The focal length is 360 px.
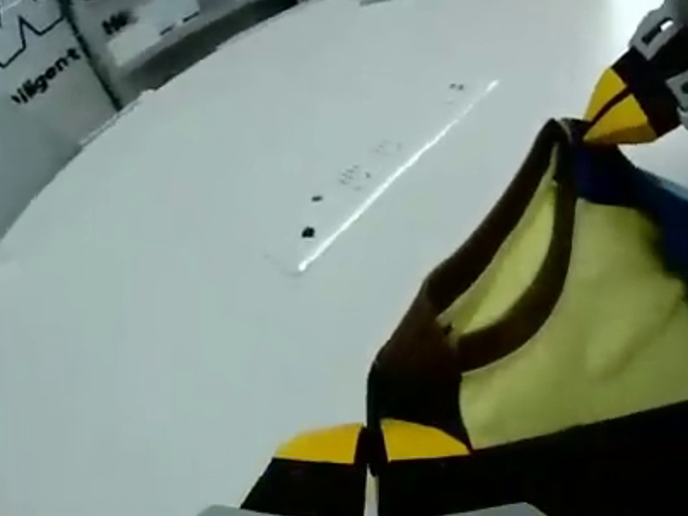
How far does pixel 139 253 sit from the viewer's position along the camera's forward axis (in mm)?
292

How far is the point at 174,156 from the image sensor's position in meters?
0.385

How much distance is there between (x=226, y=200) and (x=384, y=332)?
0.187 meters

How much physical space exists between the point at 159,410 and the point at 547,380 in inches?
8.75

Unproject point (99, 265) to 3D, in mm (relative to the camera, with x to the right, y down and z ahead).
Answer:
(-242, 8, 300)

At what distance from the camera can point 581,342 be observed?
151 millimetres

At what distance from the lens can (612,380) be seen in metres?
0.134

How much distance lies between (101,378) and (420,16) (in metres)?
0.660

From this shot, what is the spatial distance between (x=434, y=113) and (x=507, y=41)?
22.4 cm

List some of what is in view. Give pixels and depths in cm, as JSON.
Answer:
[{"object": "garment", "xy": [603, 361], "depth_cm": 14.1}, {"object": "white table", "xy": [193, 258], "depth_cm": 26.7}]

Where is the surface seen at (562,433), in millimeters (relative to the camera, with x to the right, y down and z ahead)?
(96, 79, 126)

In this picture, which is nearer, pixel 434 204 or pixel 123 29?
pixel 434 204

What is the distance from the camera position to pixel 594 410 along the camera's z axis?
12.9 centimetres

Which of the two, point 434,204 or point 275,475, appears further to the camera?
point 434,204

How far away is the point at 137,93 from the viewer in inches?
68.76

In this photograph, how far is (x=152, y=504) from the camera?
0.156 m

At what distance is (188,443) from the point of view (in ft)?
0.582

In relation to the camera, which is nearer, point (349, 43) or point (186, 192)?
point (186, 192)
